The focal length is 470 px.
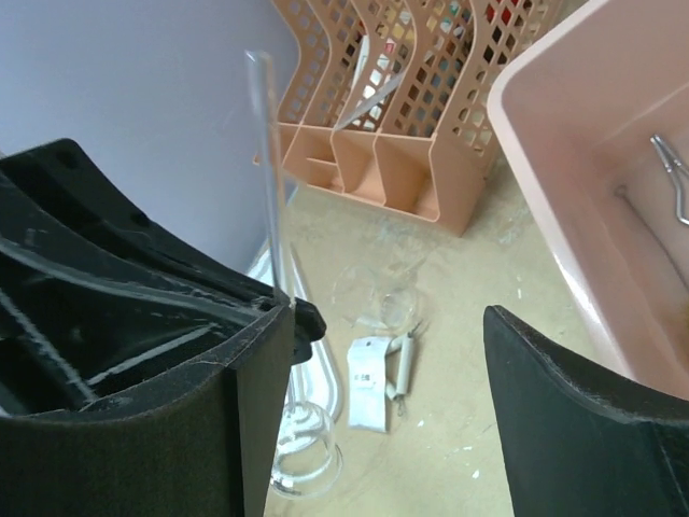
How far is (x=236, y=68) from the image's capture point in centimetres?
67.9

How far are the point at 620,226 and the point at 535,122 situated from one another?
11.2cm

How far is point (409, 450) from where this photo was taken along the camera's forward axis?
1.406 ft

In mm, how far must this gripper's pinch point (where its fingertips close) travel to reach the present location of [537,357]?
61

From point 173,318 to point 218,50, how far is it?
587mm

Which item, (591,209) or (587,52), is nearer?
(587,52)

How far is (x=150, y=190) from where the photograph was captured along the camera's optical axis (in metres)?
0.69

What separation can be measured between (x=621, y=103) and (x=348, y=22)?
396 mm

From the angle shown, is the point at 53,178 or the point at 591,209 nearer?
the point at 53,178

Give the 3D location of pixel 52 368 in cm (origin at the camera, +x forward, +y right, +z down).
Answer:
(16.5, -9.7, 3.7)

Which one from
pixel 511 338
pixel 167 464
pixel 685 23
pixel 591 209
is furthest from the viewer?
pixel 591 209

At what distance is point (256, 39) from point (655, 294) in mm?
601

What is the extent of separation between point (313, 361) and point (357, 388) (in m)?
0.08

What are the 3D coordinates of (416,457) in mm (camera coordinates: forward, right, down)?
(421, 66, 183)

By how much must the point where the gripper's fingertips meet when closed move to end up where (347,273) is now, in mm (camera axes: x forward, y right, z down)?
(431, -9, 0)

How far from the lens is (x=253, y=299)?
0.17 metres

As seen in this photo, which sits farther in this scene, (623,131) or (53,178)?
(623,131)

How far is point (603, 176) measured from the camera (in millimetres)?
359

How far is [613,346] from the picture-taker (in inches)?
7.79

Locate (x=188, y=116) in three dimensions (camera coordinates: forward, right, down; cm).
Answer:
(67.5, -21.4, -19.6)

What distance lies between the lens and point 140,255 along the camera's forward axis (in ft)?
0.57

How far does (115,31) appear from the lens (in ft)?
1.95

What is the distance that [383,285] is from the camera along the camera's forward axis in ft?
1.72

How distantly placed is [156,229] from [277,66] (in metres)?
0.58

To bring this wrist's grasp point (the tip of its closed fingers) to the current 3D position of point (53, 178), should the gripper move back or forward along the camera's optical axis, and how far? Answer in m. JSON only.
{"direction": "forward", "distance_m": 0.025}

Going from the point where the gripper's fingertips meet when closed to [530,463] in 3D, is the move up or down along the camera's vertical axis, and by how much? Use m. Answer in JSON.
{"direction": "down", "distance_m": 0.026}

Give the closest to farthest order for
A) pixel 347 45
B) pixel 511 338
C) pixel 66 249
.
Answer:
pixel 511 338
pixel 66 249
pixel 347 45
